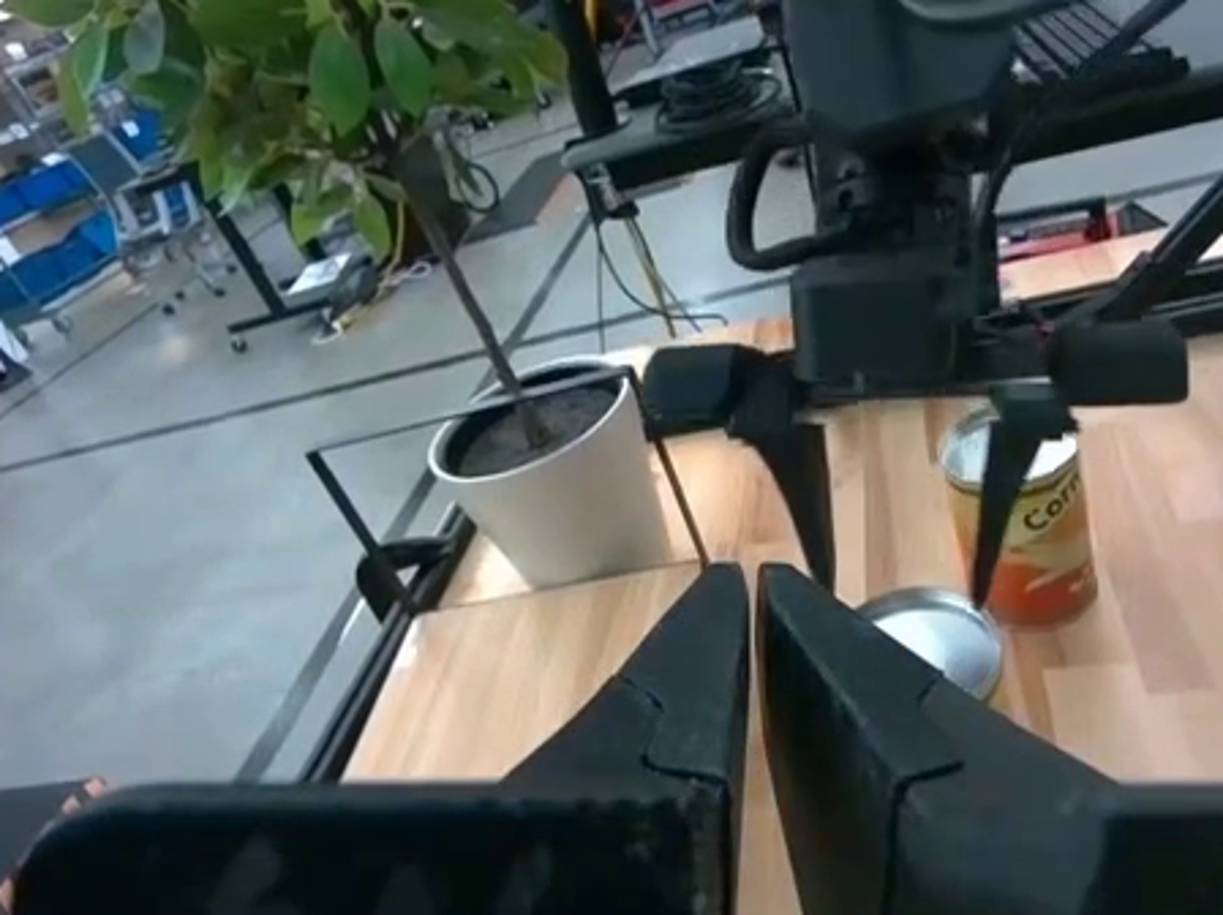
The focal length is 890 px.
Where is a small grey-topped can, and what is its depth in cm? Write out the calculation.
Pixel: (924, 616)
Edges: (892, 591), (1002, 672)
Apparent size = √((1002 - 892)² + (672 - 591)²) = 137 px
Physical size ≈ 5.6 cm
Depth = focal length · physical size / apparent size = 890 · 5.6 / 137 = 36.4 cm
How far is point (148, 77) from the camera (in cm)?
36.7
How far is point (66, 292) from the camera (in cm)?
536.5
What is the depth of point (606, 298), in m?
3.388
